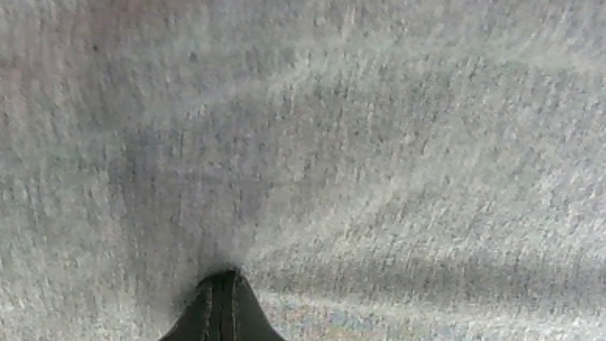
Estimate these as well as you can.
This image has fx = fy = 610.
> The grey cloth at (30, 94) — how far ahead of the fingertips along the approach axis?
approximately 0.5 inches
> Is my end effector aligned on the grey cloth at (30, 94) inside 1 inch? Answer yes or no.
no
